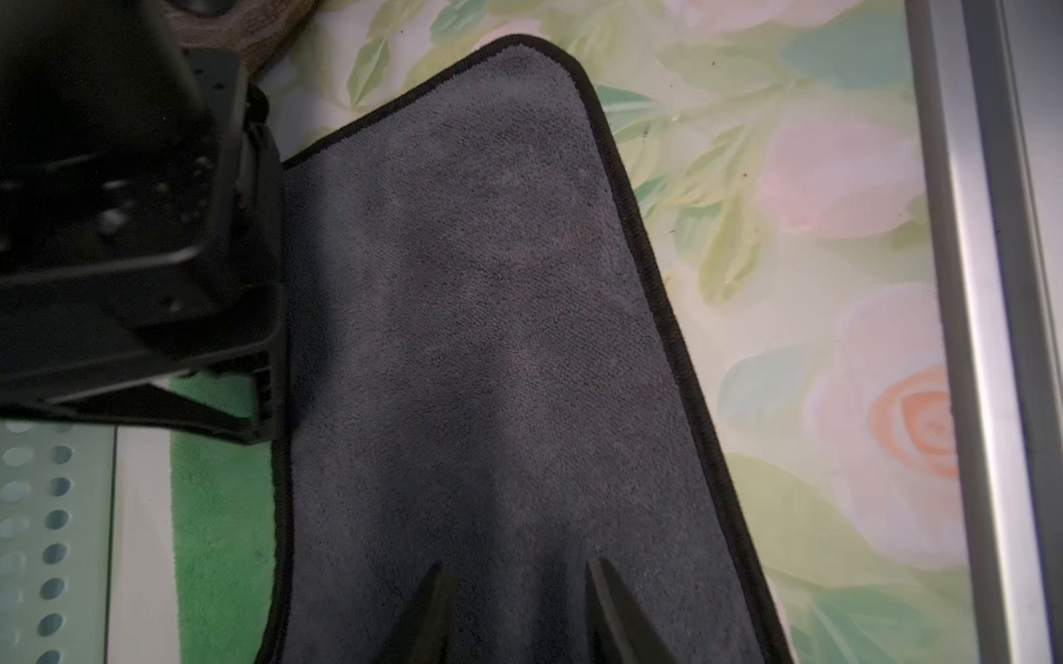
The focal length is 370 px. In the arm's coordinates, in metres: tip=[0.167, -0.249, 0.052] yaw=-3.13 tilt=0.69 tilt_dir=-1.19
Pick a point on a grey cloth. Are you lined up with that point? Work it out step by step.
Grey cloth: pixel (493, 441)
Where the gripper would land, going straight down: (557, 512)
Error right in the image: about -0.025 m
Error up in the image: about 0.024 m
Image right, in the arm's axes = (cos(yaw), sin(yaw)) = (cos(-3.13), sin(-3.13)) = (-1.000, -0.012)
Image up, in the arm's axes = (-sin(yaw), cos(yaw)) = (0.012, -1.000)
Move = error right * image right + error up * image up = -0.025 * (-1.000, -0.012) + 0.024 * (0.012, -1.000) = (0.025, -0.024) m
New position = tip + move = (0.167, -0.249) + (0.025, -0.024) = (0.192, -0.273) m
Length of the move = sqrt(0.025^2 + (-0.024)^2) = 0.035 m
Lined up (within 0.02 m)? 0.035 >= 0.02, so no
